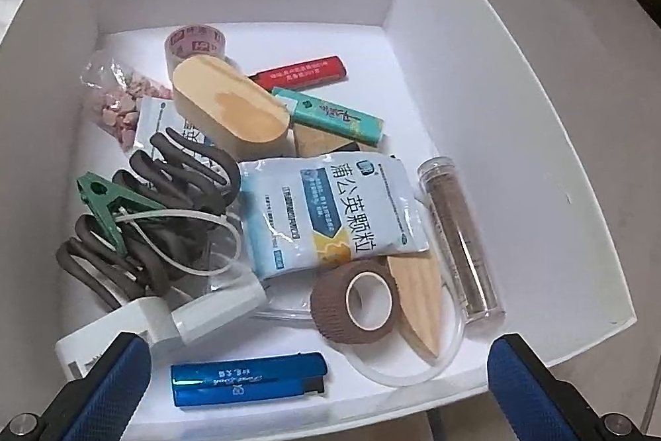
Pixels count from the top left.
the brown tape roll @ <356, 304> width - 1.8 in
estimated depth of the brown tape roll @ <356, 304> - 7.9 in
